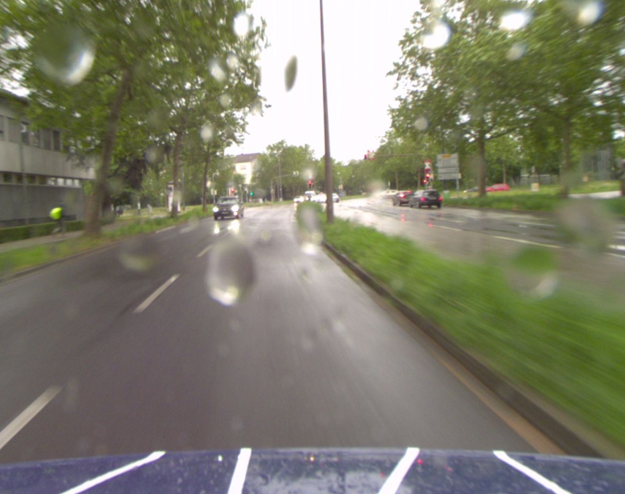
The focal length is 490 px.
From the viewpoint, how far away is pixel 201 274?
10.6 metres

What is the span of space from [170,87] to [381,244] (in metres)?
13.8

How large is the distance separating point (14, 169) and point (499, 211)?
3025cm

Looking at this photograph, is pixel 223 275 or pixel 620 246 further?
pixel 620 246

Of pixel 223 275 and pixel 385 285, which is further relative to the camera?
pixel 223 275

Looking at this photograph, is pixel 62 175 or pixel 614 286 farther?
pixel 62 175

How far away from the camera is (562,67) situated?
2065cm

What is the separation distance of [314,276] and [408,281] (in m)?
2.45

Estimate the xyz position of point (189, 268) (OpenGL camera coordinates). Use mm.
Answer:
(-2963, -489, -11545)

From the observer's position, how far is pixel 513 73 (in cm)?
2772

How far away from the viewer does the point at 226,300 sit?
7776 mm

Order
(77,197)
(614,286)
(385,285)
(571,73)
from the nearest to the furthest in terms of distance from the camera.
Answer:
1. (385,285)
2. (614,286)
3. (571,73)
4. (77,197)

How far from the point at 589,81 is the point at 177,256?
21.7 m

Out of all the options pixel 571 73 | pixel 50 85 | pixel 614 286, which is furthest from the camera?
pixel 571 73

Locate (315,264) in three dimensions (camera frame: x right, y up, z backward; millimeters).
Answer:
(-12, -368, -11596)

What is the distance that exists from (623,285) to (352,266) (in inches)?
174

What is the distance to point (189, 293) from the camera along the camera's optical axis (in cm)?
853

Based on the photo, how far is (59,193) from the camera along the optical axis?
3543 cm

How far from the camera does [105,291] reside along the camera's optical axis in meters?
8.89

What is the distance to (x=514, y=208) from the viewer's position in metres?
30.7

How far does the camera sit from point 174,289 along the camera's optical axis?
895 cm

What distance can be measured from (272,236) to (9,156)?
64.6 ft

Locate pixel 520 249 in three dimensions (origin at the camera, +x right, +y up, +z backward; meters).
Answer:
(5.04, 0.00, -13.22)
